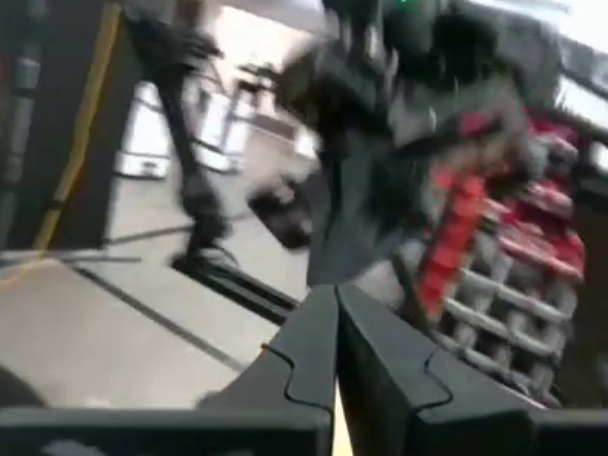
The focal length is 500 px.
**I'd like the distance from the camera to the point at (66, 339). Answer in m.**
1.76 metres

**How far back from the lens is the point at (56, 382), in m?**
1.55 metres

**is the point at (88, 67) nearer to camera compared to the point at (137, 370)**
no

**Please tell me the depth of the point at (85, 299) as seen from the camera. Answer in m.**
2.04 metres

